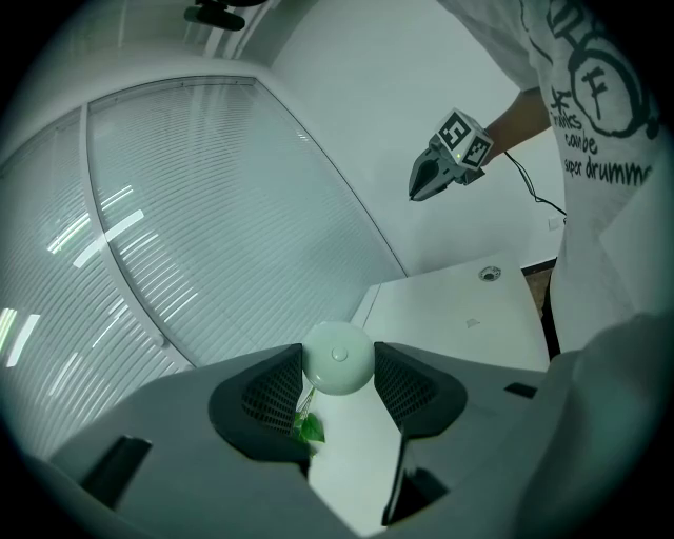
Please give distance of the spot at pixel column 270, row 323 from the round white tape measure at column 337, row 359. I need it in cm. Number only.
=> 48.2
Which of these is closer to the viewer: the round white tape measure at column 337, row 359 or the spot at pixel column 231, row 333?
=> round white tape measure at column 337, row 359
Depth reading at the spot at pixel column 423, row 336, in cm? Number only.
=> 38.9
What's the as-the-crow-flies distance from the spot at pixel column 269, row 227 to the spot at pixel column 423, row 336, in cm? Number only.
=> 63.7
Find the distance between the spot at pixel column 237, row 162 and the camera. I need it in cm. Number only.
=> 52.8
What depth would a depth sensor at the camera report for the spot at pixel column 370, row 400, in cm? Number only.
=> 32.6
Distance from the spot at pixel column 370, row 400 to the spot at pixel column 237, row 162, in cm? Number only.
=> 94.5
